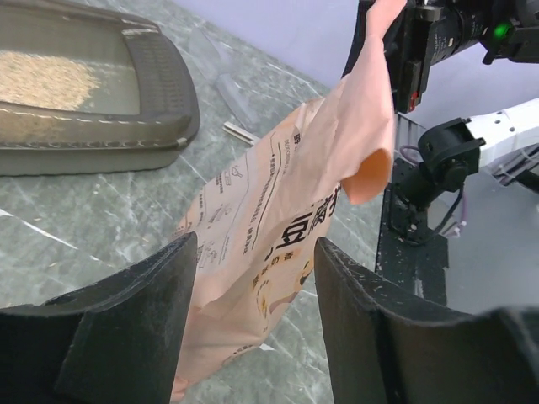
Do I correct left or right to get aligned with the litter box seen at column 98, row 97? Tell me briefly.
Answer: Left, no doubt.
How far forward along the gripper's axis does the litter box sit relative to the gripper's fingertips? Tell me briefly.
Answer: 33.0 cm.
